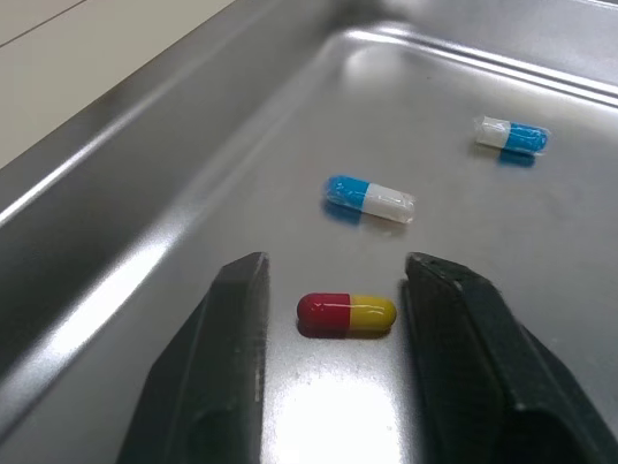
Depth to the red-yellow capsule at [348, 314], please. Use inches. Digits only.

3.6

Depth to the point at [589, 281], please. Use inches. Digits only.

4.1

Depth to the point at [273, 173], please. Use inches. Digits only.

4.8

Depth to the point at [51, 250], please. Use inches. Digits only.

3.5

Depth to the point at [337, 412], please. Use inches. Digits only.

3.4

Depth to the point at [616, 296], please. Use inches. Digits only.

4.0

